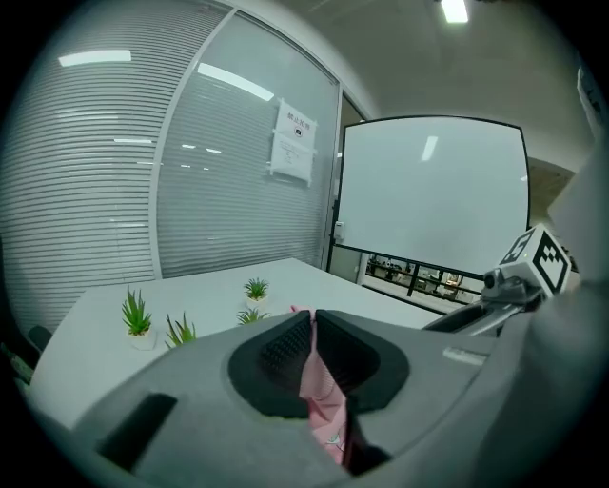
What's the camera depth reading for the spot at column 274, row 200? No need to be exact. Write numbers in words. Eighty centimetres.
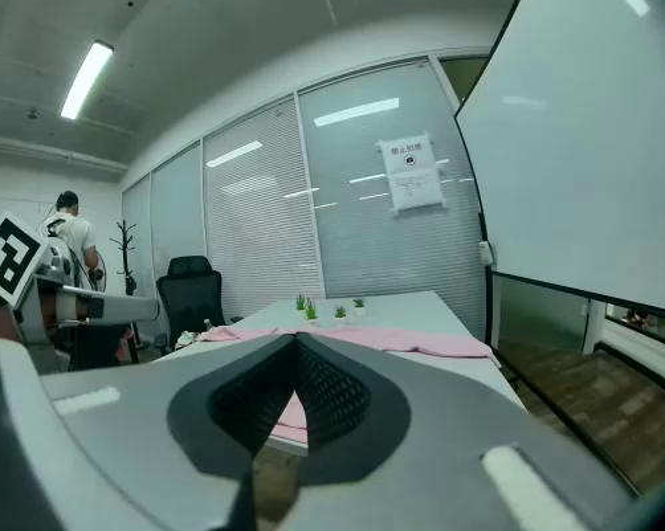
What's the camera depth reading for the spot at column 111, row 250? No need to be exact. Write numbers in words. One hundred ninety-six centimetres.
